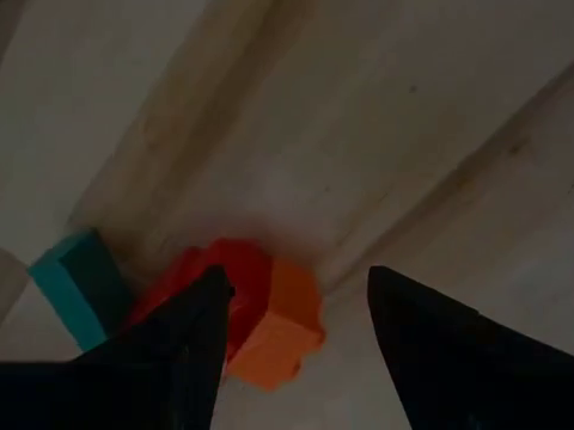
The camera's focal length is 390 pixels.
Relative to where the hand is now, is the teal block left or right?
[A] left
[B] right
[A]
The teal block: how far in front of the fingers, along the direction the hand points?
0.023 metres
